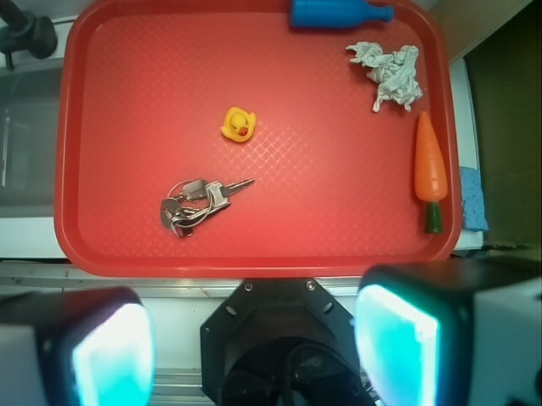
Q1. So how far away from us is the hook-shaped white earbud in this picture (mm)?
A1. I can't spot any hook-shaped white earbud.

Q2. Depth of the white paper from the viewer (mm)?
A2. 289 millimeters.

